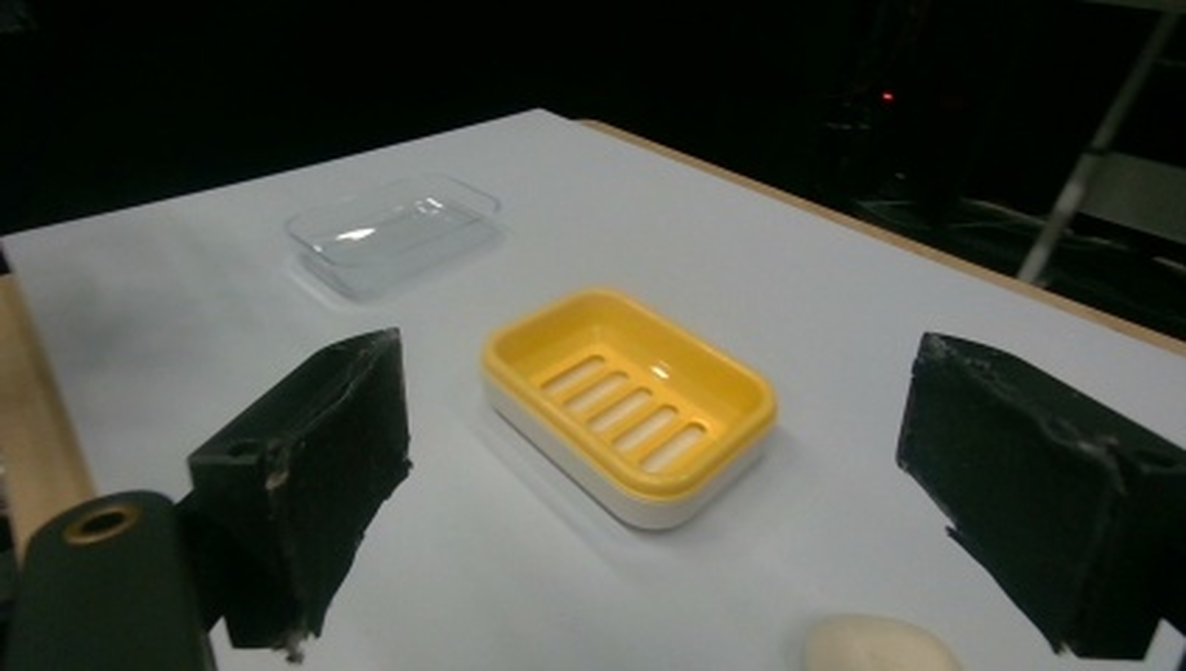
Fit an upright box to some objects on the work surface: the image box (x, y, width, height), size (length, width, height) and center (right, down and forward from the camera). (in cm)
- yellow soap dish: [481, 288, 297, 240], [13.3, 9.6, 3.7], [1.4, 3.4, 29.6] cm

